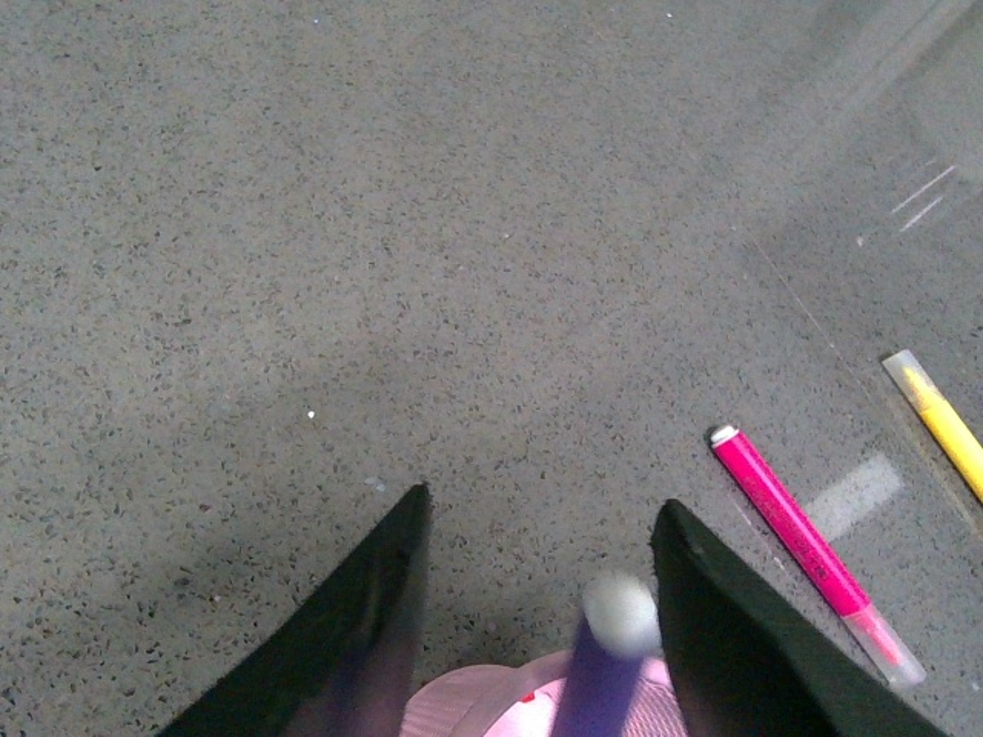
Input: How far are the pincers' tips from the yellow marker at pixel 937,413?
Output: approx. 0.331m
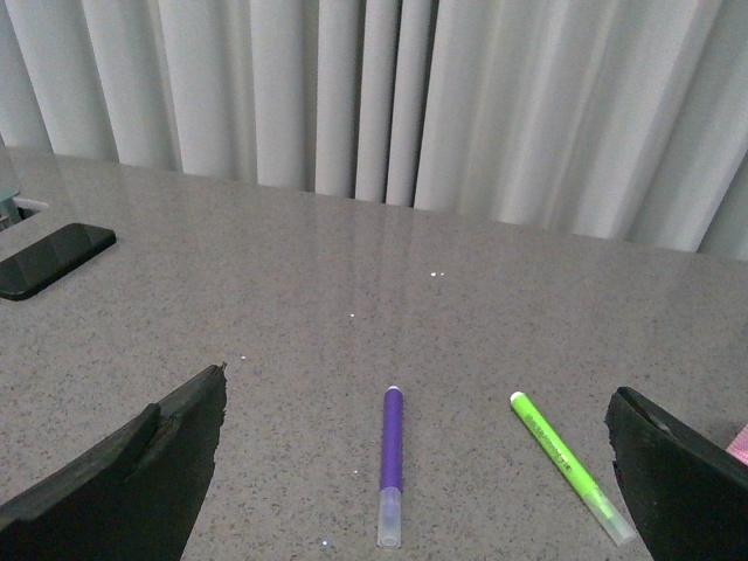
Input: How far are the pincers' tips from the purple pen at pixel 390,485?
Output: approx. 0.252m
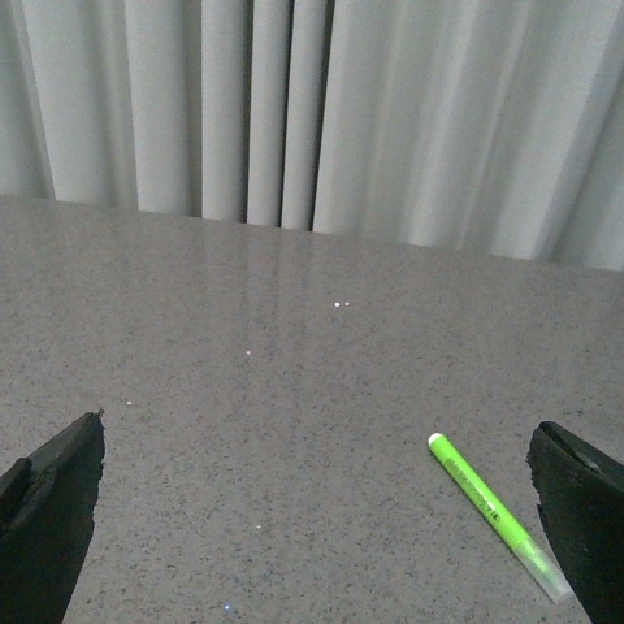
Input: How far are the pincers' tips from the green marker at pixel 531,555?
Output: approx. 0.299m
